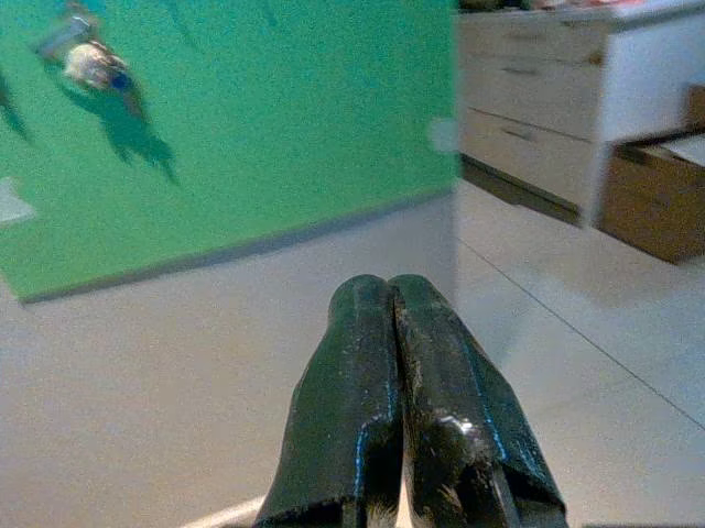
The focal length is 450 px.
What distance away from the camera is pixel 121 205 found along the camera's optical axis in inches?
20.04

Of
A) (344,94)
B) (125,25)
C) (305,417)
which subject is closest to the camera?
(305,417)

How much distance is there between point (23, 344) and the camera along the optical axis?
55.2cm

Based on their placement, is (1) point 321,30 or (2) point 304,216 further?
(2) point 304,216

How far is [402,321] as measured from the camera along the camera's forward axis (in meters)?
0.08

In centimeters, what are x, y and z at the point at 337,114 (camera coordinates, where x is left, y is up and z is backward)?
(1.9, 18.1, -54.8)

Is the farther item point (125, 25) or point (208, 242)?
point (208, 242)

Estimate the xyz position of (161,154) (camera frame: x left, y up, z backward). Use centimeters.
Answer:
(21.4, 12.1, -49.9)

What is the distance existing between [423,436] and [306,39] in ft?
1.71

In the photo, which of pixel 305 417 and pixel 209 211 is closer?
pixel 305 417

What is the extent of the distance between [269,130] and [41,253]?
29.5cm

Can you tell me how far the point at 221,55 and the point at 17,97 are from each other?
0.661 ft

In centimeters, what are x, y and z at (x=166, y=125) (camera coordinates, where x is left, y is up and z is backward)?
(20.4, 15.0, -48.8)

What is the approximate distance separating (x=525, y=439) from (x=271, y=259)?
56.6 centimetres

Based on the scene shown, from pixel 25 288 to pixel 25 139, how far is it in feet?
0.58

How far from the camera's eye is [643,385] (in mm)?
1015

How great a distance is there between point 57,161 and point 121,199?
71 mm

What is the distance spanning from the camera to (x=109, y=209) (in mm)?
507

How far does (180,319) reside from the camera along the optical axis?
604mm

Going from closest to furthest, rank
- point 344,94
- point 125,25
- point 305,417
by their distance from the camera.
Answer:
point 305,417 < point 125,25 < point 344,94

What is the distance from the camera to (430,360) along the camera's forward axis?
6.6cm

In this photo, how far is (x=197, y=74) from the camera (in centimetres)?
47.7

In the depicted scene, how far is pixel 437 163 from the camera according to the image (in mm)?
629
